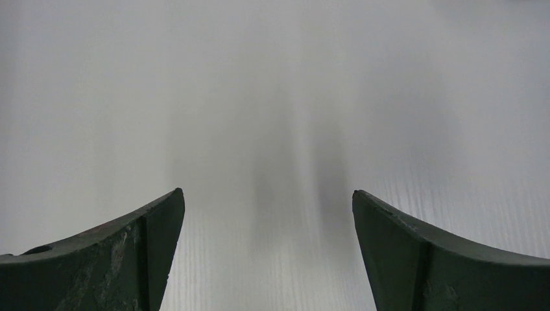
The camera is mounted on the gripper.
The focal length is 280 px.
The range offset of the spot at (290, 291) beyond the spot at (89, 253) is 15 centimeters.
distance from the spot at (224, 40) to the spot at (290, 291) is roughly 24 centimeters
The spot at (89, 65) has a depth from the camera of 30 centimeters.
